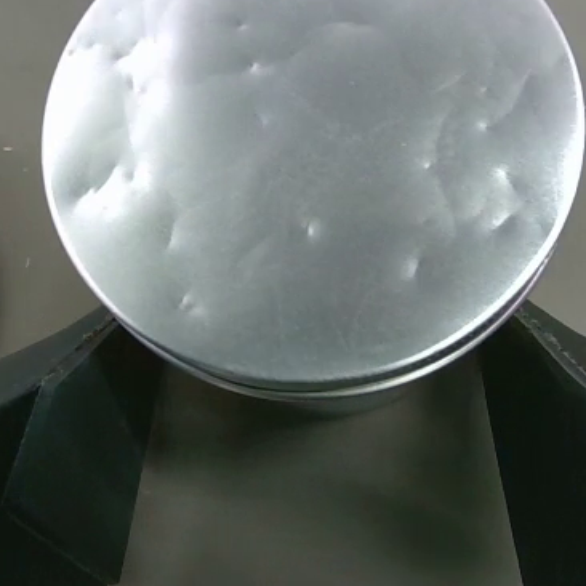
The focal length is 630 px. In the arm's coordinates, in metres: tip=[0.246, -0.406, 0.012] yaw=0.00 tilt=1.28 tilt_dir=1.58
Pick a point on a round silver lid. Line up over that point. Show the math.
Round silver lid: at (316, 112)
Spot straight below the gripper: (319, 297)
Offset right in the image ≈ 0.001 m
Offset up in the image ≈ 0.008 m
Image right, in the arm's axes = (cos(yaw), sin(yaw)) = (cos(0.00), sin(0.00)) = (1.000, 0.000)
Image up, in the arm's axes = (-sin(yaw), cos(yaw)) = (0.000, 1.000)
Move = offset right · image right + offset up · image up = 0.001 · (1.000, 0.000) + 0.008 · (0.000, 1.000) = (0.001, 0.008) m
Target = tip + move = (0.246, -0.406) + (0.001, 0.008) = (0.247, -0.398) m
Distance to move = √(0.001² + 0.008²) = 0.008 m
Lined up already (within 0.02 m)? 0.008 < 0.02, so yes
